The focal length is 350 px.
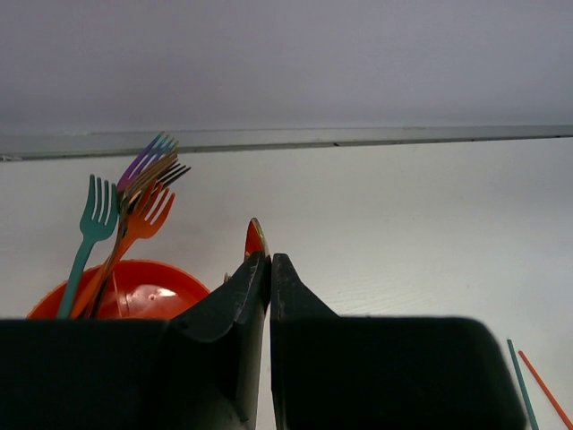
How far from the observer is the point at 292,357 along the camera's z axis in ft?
0.103

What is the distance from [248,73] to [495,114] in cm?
41.4

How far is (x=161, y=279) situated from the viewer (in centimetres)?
28.4

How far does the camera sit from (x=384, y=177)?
478 millimetres

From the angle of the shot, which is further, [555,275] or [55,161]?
[555,275]

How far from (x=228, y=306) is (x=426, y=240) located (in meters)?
0.431

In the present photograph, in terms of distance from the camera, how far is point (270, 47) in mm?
315

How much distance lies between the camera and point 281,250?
400mm

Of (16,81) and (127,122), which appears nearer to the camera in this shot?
(16,81)

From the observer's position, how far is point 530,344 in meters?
0.465

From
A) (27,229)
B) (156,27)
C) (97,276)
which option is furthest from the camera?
(27,229)

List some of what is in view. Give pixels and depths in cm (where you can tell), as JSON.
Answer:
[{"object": "orange-red cup", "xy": [144, 288], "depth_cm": 29.2}, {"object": "teal fork", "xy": [90, 214]}, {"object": "orange fork", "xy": [149, 209]}]

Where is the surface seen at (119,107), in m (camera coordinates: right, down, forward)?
(-0.166, -0.114, 0.353)

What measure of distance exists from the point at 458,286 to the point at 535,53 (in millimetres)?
295

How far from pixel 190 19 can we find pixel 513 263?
1.693ft

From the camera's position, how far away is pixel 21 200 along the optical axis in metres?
0.334

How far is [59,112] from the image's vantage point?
341mm

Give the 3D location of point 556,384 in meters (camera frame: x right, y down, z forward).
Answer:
(0.360, 0.217, 0.457)
